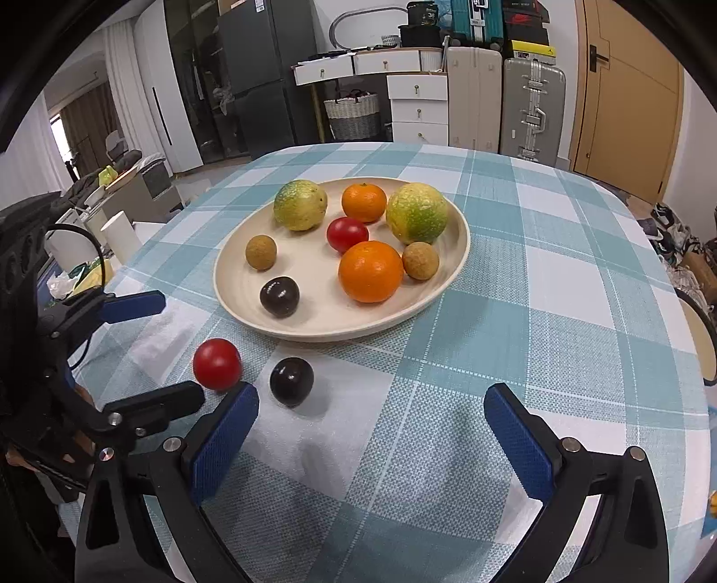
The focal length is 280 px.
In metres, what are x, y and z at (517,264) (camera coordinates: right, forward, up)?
(0.117, 0.195, 0.036)

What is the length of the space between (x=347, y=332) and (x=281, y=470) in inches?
3.17

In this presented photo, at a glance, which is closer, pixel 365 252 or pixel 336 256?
pixel 365 252

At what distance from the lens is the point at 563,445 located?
0.06 m

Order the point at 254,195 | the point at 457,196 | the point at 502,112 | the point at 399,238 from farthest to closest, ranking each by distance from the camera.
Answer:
1. the point at 502,112
2. the point at 254,195
3. the point at 457,196
4. the point at 399,238

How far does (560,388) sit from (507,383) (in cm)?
3.5

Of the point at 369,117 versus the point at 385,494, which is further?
the point at 369,117

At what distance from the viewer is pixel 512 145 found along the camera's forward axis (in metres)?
1.21

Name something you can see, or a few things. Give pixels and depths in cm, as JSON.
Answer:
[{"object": "dark plum", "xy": [291, 381], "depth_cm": 13.1}]

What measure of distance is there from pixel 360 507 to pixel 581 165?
2.38 m

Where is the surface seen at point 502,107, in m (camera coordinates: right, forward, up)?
(0.730, 1.090, 1.119)

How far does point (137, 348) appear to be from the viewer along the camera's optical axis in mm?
176

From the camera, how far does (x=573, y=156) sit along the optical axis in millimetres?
1393

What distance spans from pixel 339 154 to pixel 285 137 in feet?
5.62

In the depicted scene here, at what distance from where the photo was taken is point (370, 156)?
1.283 feet

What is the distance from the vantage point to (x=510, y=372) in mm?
139

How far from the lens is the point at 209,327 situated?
0.18 meters

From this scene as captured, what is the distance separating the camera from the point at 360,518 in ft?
0.33
